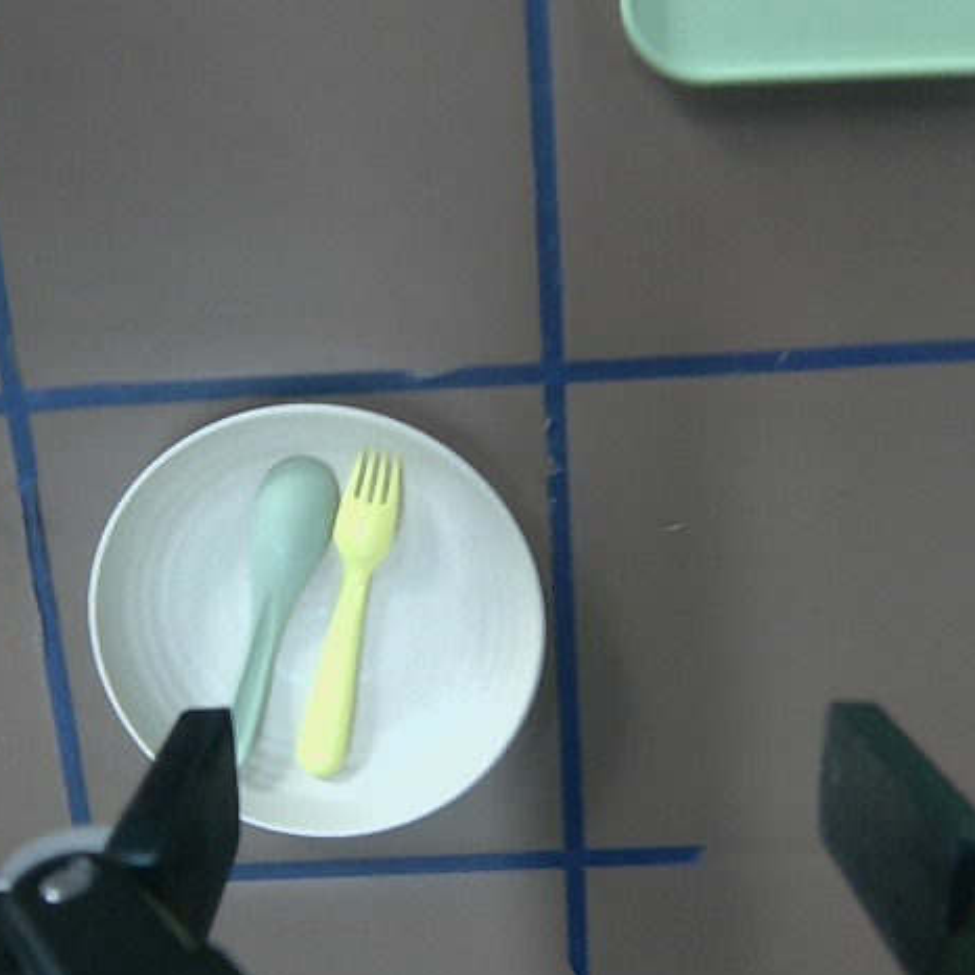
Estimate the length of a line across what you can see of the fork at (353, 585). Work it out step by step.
Physical span ≈ 15.2 cm
Opposite edges: (315, 774), (380, 451)
Span in pixels = √((380 - 315)² + (774 - 451)²) = 329 px
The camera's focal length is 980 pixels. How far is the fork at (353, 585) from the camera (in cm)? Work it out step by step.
Distance from the camera = focal length × physical span / span in pixels = 980 × 15.2 / 329 = 45.3 cm
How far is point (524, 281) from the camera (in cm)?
41.9
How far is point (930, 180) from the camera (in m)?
0.408
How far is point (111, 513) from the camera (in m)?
0.444
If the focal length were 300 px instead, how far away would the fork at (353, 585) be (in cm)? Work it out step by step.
Distance from the camera = focal length × physical span / span in pixels = 300 × 15.2 / 329 = 13.9 cm
